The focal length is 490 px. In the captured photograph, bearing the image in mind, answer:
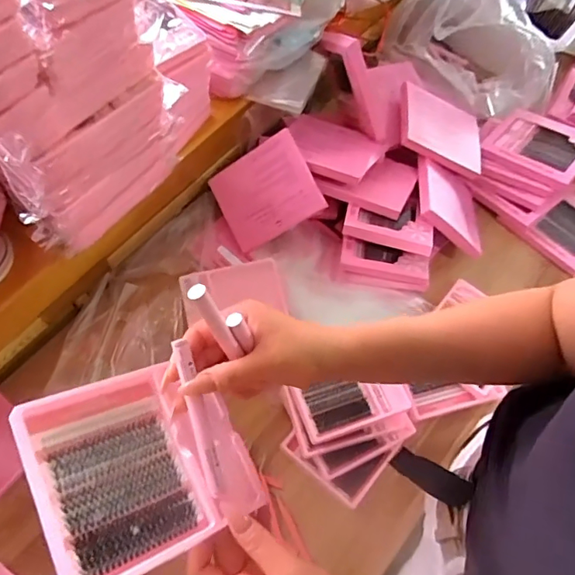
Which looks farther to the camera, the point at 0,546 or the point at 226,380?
the point at 0,546

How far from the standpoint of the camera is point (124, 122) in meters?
0.544

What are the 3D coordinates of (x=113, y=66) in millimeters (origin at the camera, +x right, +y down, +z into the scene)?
(-179, -223, 492)

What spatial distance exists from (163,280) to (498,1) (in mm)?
759

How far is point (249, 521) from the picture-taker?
1.164ft

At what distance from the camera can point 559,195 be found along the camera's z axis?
955 mm

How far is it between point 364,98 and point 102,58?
0.491 metres

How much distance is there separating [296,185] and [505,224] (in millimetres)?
409

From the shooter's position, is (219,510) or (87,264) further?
(87,264)

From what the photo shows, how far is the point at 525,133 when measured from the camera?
3.144 ft

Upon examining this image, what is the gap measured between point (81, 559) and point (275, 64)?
749 millimetres

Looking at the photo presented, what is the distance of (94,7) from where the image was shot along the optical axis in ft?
1.372

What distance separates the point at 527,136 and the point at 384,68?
0.961 feet

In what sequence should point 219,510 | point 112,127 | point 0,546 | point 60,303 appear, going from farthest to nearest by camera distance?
point 60,303 → point 0,546 → point 112,127 → point 219,510

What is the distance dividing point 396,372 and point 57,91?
1.331 ft

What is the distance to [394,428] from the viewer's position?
2.432 feet

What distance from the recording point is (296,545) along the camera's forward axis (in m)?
0.680

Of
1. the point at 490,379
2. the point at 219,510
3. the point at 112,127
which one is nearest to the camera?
the point at 219,510

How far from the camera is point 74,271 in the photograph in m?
0.749

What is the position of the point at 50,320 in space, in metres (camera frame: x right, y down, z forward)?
(-0.376, 0.052, 0.736)

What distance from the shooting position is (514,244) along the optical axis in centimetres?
93.5

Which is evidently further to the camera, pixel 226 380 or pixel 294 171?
pixel 294 171

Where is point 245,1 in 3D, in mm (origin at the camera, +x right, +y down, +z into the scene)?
(-69, -429, 756)
